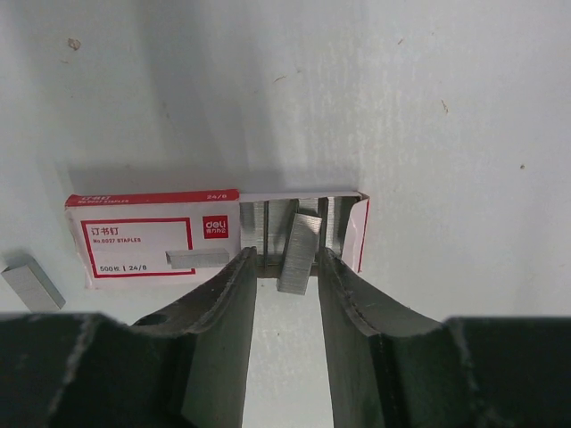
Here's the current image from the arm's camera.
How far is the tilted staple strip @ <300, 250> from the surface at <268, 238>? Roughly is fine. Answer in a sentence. I get 15 mm.
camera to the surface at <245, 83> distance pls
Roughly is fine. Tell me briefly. 132 mm from the camera.
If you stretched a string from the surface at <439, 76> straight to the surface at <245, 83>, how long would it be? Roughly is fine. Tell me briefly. Estimated: 76 mm.
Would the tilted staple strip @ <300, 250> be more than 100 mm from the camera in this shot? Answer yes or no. Yes
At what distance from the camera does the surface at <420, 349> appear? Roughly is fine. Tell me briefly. Approximately 41 mm.
